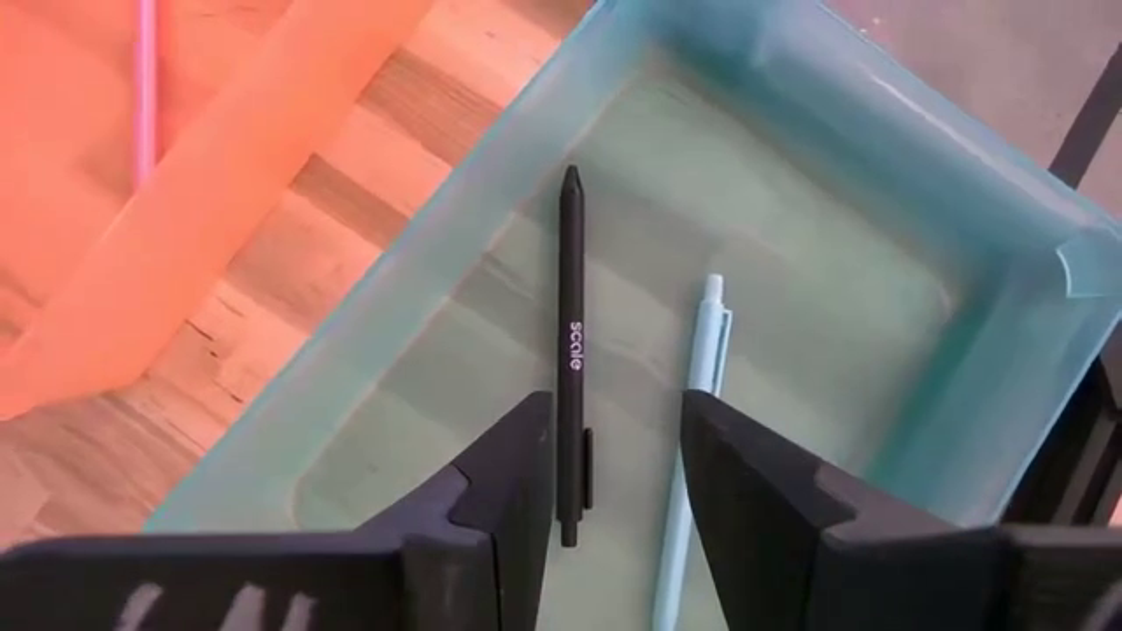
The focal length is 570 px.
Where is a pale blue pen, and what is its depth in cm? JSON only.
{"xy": [707, 344], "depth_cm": 22.4}
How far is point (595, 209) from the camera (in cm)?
23.5
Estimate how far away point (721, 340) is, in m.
0.227
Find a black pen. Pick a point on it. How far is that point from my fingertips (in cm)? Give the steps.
Where the fingertips would meet: pixel (626, 414), depth ≈ 10.9 cm
Black pen: pixel (570, 351), depth ≈ 22.0 cm
Ahead = object depth − fingertip depth = 22.0 − 10.9 = 11.1 cm
Right of the fingertips ≈ -1.1 cm
Down from the fingertips ≈ -0.5 cm
Total distance = √(ahead² + right² + down²) = √(11.1² + (-1.1)² + (-0.5)²) = 11.2 cm
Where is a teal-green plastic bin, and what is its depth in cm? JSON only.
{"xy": [982, 209], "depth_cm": 21.0}
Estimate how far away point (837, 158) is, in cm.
23.9
